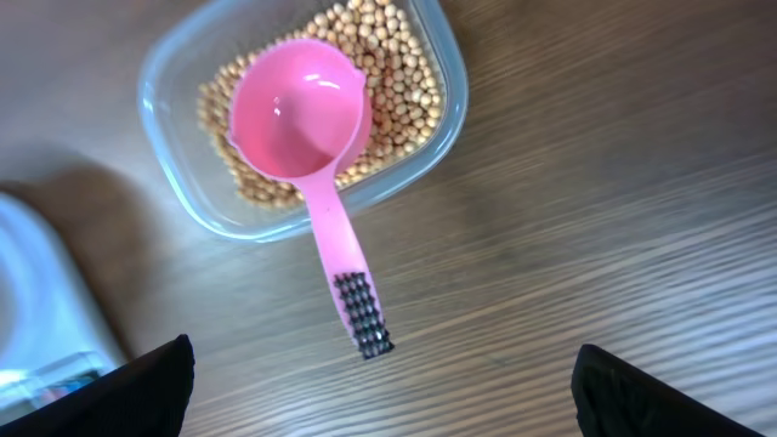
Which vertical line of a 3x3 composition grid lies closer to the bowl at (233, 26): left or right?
Left

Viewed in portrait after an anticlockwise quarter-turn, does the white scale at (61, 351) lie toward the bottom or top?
Bottom

